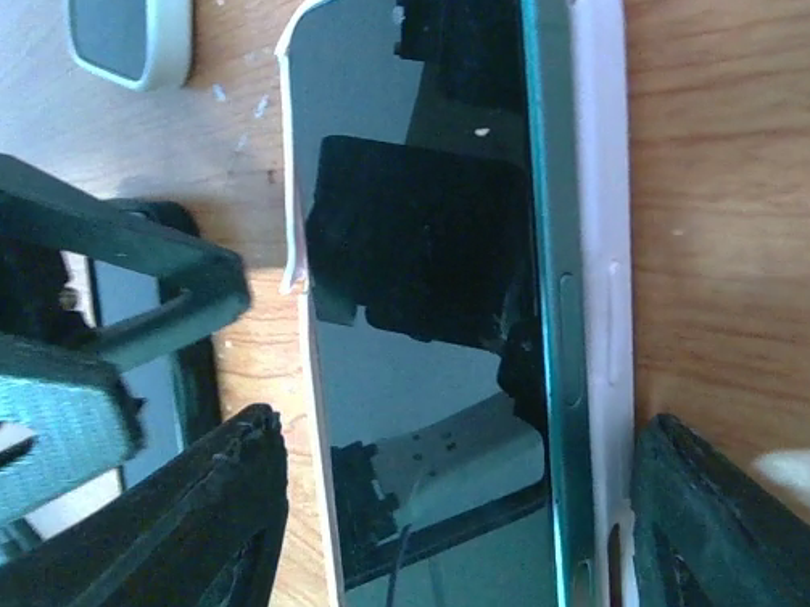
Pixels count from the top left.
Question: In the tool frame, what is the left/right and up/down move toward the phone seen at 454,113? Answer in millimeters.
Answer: 2 millimeters left and 43 millimeters up

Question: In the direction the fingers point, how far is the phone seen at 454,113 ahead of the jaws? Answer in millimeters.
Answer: 22 millimeters

